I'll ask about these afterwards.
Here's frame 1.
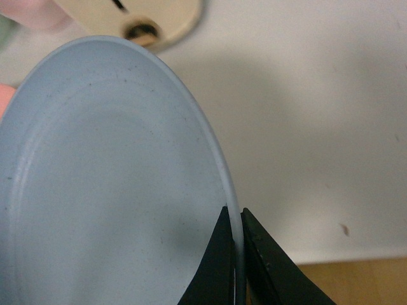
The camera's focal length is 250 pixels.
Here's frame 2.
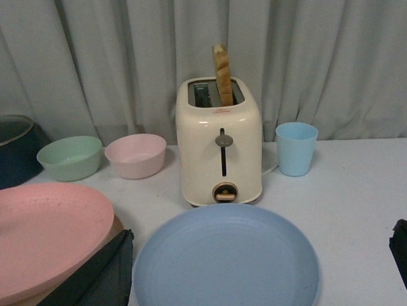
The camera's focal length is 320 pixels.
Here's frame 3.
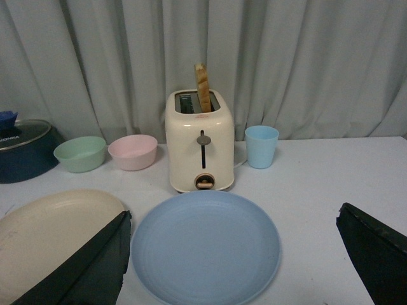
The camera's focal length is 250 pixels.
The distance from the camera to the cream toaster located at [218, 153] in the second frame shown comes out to 452mm.
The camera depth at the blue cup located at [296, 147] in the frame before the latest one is 554mm.
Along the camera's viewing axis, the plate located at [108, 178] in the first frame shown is 152mm out.
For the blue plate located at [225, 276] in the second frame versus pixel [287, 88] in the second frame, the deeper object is pixel [287, 88] in the second frame.
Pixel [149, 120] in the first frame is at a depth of 139mm.
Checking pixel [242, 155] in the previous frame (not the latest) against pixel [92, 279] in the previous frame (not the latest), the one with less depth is pixel [92, 279] in the previous frame (not the latest).
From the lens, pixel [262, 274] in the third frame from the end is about 69mm away.
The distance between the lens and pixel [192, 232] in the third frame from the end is 119mm.
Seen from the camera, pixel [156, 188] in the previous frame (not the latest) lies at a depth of 581mm.
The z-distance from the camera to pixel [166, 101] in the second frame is 651mm.
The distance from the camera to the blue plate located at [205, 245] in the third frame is 402mm.
